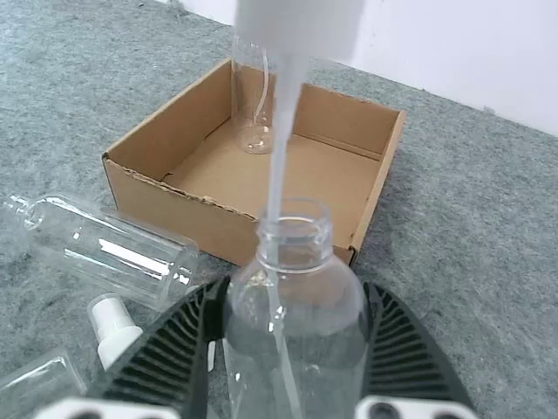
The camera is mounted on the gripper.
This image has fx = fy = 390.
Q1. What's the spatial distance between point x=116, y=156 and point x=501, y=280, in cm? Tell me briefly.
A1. Roughly 25.6 cm in a straight line.

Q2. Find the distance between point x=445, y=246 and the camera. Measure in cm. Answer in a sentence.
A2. The depth is 27.4 cm.

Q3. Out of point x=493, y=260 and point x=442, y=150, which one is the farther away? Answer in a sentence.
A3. Point x=442, y=150 is the farther one.

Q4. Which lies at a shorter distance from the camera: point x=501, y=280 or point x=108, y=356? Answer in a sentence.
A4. Point x=108, y=356 is in front.

